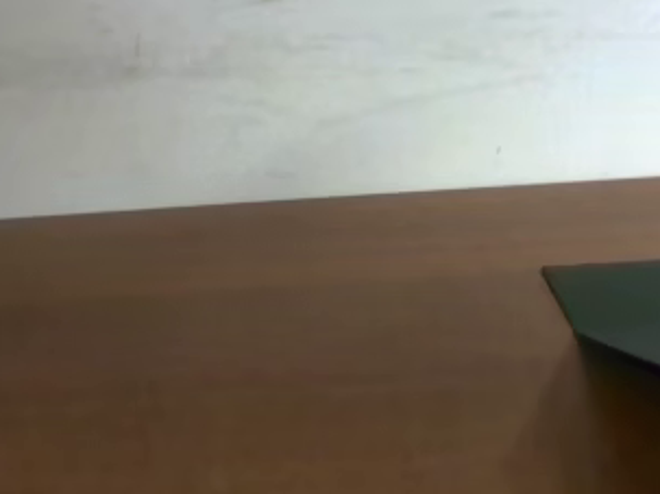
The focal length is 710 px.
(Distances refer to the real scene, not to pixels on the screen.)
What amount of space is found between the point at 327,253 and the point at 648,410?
0.253 meters

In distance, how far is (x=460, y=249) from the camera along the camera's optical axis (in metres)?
0.530

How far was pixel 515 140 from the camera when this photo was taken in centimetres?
61.0

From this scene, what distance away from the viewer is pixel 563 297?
46.0 centimetres

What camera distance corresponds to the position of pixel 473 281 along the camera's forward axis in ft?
1.596

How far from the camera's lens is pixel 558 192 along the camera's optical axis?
2.007ft

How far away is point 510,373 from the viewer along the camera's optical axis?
0.395m

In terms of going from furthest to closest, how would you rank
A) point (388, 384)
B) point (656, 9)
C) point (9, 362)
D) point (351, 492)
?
point (656, 9) > point (9, 362) > point (388, 384) > point (351, 492)

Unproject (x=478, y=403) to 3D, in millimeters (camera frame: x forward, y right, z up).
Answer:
(373, 79, -84)

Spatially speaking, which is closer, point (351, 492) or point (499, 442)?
point (351, 492)

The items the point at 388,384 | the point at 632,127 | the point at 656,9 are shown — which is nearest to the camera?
the point at 388,384

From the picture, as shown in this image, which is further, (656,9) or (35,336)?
(656,9)

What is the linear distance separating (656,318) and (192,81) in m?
0.386

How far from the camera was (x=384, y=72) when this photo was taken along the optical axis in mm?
579

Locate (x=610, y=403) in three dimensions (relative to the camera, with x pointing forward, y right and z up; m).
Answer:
(0.366, 0.147, -0.082)

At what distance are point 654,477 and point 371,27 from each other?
1.273ft

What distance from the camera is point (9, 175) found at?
0.602 m

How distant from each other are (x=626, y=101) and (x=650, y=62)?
35 millimetres

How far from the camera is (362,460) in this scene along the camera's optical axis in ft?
1.111

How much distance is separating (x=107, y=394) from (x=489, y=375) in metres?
0.215

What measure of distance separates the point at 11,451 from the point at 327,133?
1.162 ft

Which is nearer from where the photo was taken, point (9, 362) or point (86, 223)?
point (9, 362)

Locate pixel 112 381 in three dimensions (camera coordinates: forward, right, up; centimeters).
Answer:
(40.4, -12.6, -7.8)
